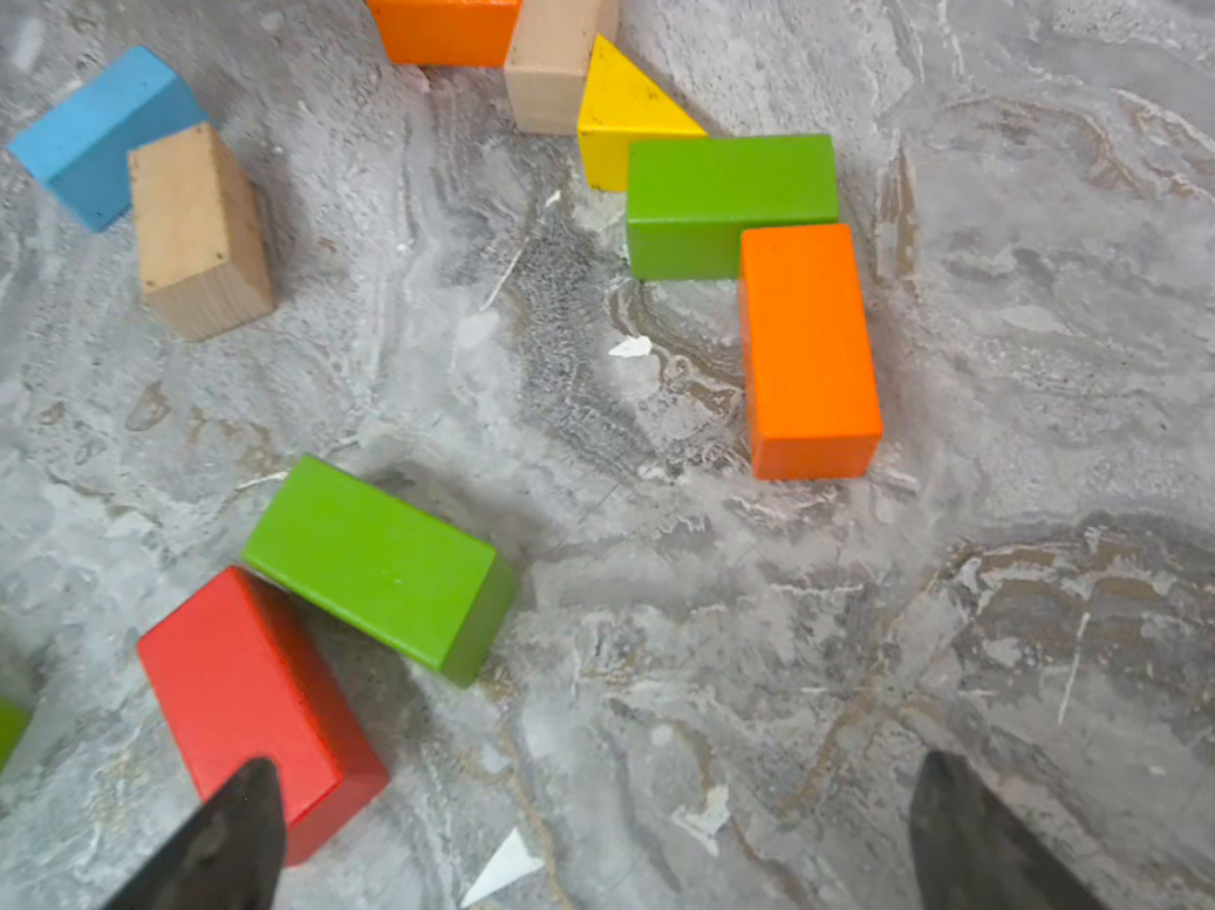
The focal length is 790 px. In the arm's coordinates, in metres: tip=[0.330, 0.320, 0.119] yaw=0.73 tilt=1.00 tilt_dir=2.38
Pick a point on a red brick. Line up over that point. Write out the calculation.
Red brick: at (253, 709)
Spot straight below the gripper: (658, 827)
Error right in the image ≈ -0.089 m
Error up in the image ≈ 0.021 m
Image right, in the arm's axes = (cos(yaw), sin(yaw)) = (cos(0.73), sin(0.73)) = (0.745, 0.667)
Image up, in the arm's axes = (-sin(yaw), cos(yaw)) = (-0.667, 0.745)
Move = error right * image right + error up * image up = -0.089 * (0.745, 0.667) + 0.021 * (-0.667, 0.745) = (-0.080, -0.044) m
Goal = tip + move = (0.330, 0.320) + (-0.080, -0.044) = (0.250, 0.276) m
Length of the move = sqrt((-0.080)^2 + (-0.044)^2) = 0.091 m
Lined up before the move (within 0.02 m)? 0.091 >= 0.02, so no
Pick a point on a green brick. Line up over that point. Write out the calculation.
Green brick: at (375, 570)
Spot straight below the gripper: (658, 827)
Error right in the image ≈ -0.065 m
Error up in the image ≈ 0.049 m
Image right, in the arm's axes = (cos(yaw), sin(yaw)) = (cos(0.73), sin(0.73)) = (0.745, 0.667)
Image up, in the arm's axes = (-sin(yaw), cos(yaw)) = (-0.667, 0.745)
Move = error right * image right + error up * image up = -0.065 * (0.745, 0.667) + 0.049 * (-0.667, 0.745) = (-0.081, -0.007) m
Goal = tip + move = (0.330, 0.320) + (-0.081, -0.007) = (0.249, 0.313) m
Length of the move = sqrt((-0.081)^2 + (-0.007)^2) = 0.081 m
Lined up before the move (within 0.02 m)? 0.081 >= 0.02, so no
